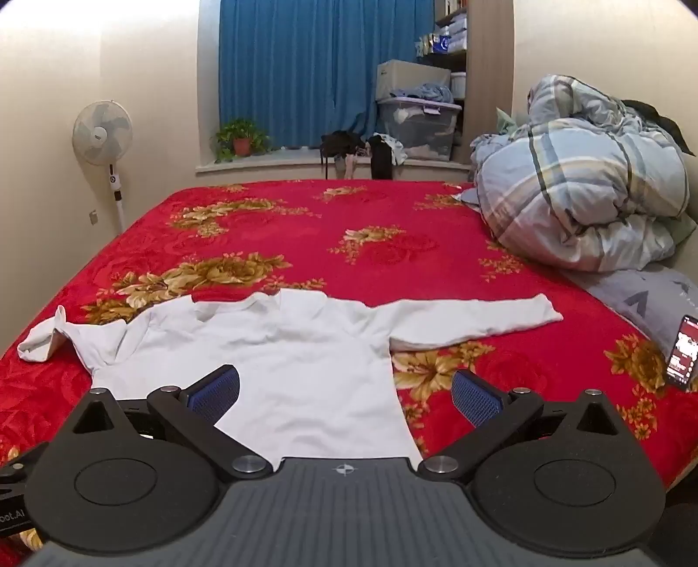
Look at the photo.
For this image, determine the depth of pixel <145, 228>.
Answer: 1.075 m
Can you estimate how far pixel <291, 411> is from pixel <268, 158>?
Answer: 2.206 m
Which sits closer to the camera, pixel <291, 411> or pixel <293, 95>, in this frame?
Answer: pixel <291, 411>
Say how far pixel <362, 227> is from pixel <422, 325>.
Answer: 0.583 m
Please tell me the depth of pixel <268, 158> as seen from the camera.
Answer: 2.233 m
Can you tell how far pixel <362, 227> is from the camera?
Answer: 1.100 m
Compared with pixel <530, 48>, is pixel <422, 325> farther from the camera? Reply YES or NO.
Answer: NO
If you measured straight from pixel <145, 228> to pixel <293, 95> with a ruler, what would you get?
Answer: 1.962 m
